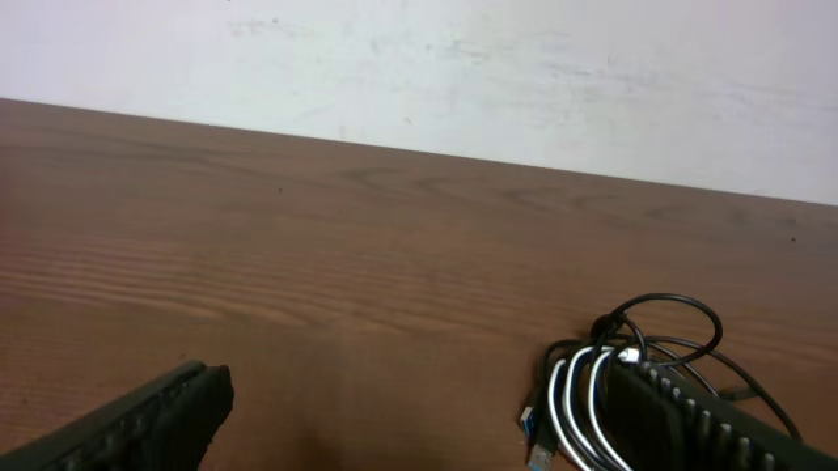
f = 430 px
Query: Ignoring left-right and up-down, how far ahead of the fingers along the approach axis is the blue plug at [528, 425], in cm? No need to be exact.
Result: 12 centimeters
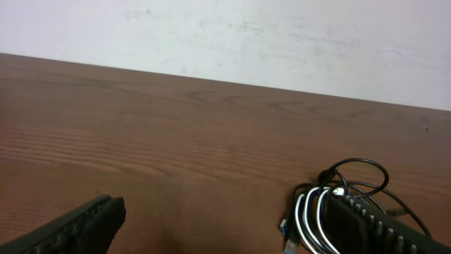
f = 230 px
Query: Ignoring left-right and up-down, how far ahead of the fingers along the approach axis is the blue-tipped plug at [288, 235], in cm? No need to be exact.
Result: 11 centimeters
